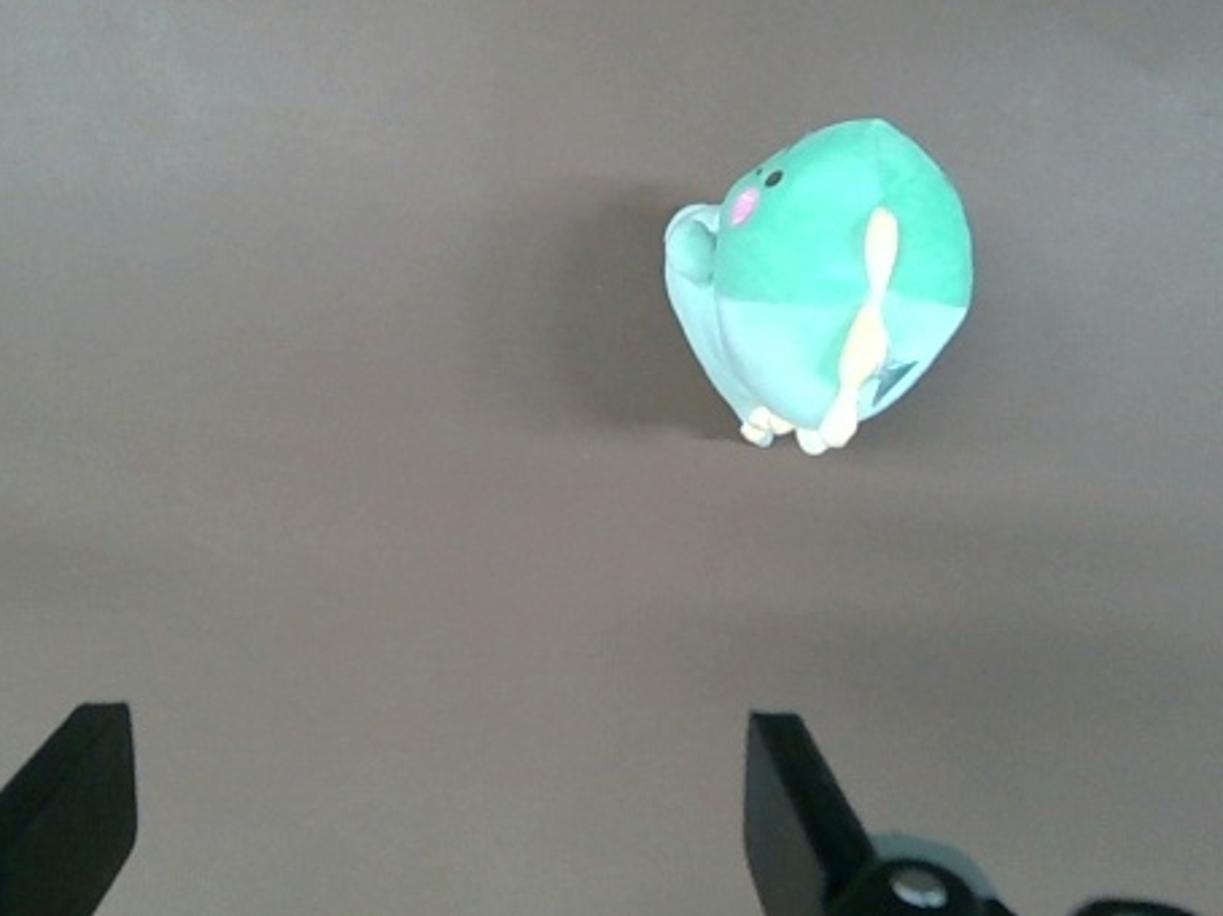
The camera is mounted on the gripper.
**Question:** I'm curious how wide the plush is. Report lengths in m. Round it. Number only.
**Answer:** 0.11

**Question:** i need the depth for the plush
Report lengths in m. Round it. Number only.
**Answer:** 0.40

